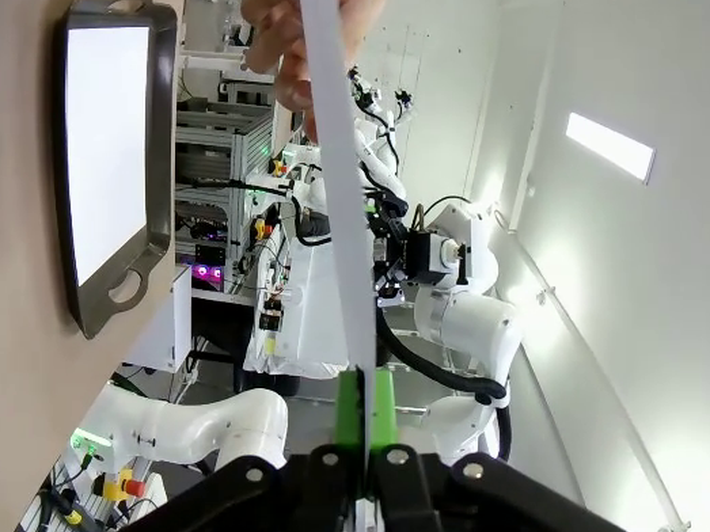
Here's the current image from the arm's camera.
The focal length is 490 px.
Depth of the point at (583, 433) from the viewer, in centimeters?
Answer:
About 256.5 cm.
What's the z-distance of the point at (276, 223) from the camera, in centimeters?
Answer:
Roughly 254.5 cm from the viewpoint.
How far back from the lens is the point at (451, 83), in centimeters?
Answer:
It's 511.7 cm away.
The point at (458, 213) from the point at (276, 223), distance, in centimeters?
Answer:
About 198.0 cm.
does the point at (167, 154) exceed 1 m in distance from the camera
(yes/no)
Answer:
No.
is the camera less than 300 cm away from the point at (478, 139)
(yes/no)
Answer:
No.
